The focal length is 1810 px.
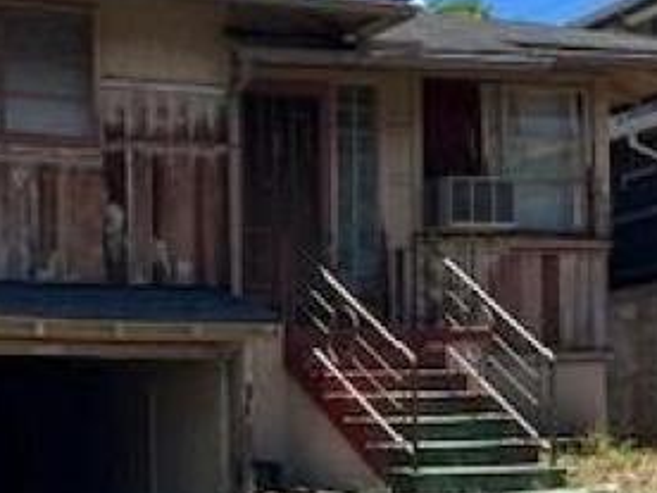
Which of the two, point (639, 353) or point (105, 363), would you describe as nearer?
point (105, 363)

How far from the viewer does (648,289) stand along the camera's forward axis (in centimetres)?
2166

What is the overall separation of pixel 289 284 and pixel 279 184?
0.91 m

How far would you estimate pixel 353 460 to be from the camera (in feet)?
45.3

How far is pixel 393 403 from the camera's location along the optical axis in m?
14.3

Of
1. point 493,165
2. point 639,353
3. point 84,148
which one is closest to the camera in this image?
point 84,148

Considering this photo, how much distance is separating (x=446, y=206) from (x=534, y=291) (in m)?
1.23

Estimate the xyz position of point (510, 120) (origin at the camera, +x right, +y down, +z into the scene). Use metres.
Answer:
(1.70, -1.18, 17.23)

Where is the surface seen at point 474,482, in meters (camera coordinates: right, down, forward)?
(1.05, 1.71, 13.25)

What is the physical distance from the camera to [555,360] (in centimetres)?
1645

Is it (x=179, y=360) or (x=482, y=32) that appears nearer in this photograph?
(x=179, y=360)

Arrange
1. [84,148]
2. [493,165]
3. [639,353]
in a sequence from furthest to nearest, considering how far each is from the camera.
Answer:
[639,353], [493,165], [84,148]

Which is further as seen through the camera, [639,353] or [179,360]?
[639,353]

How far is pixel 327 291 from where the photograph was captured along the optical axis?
16246 millimetres

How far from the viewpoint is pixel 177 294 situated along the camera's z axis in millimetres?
14459

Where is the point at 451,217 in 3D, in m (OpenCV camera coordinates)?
(1.11, -0.26, 16.67)

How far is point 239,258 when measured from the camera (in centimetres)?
1516

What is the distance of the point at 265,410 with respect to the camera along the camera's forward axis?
576 inches

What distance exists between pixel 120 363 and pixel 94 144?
2.61m

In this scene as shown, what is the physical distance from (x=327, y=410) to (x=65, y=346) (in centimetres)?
213

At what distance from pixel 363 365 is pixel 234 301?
1.38 m

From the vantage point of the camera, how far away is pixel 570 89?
17.5 m

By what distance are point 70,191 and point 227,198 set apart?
4.70ft
